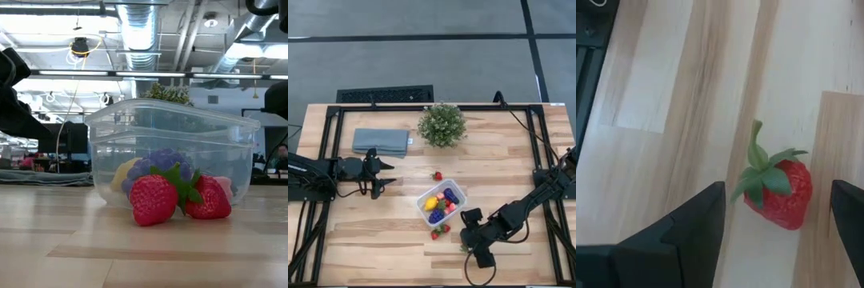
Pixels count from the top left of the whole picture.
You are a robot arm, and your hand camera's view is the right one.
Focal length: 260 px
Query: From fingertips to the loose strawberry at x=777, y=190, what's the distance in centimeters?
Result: 0.5 cm
